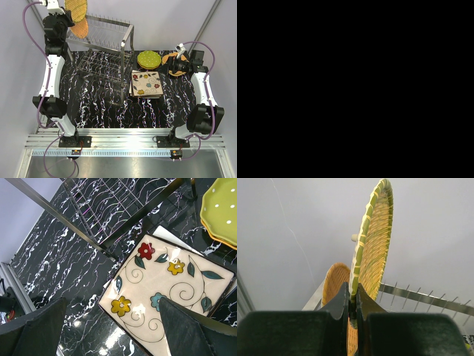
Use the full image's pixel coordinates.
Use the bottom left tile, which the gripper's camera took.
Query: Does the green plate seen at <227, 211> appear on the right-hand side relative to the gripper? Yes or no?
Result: yes
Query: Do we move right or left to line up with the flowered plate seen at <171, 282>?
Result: right
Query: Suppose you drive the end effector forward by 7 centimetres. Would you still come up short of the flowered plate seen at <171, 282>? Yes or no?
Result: yes
